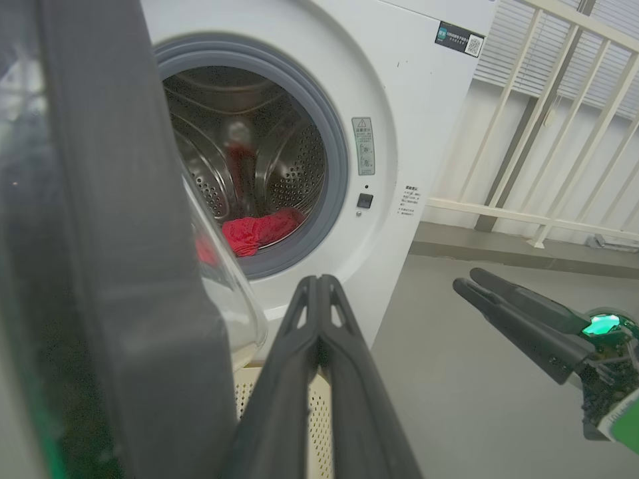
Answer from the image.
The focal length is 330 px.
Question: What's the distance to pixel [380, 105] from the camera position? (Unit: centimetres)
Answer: 41.9 centimetres

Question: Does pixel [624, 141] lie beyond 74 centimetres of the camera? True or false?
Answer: true

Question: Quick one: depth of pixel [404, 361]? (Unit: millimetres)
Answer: 835 millimetres

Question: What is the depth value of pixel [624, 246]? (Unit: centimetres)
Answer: 178.0 centimetres

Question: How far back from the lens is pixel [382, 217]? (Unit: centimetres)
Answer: 50.1 centimetres

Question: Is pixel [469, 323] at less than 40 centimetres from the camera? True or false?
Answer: false

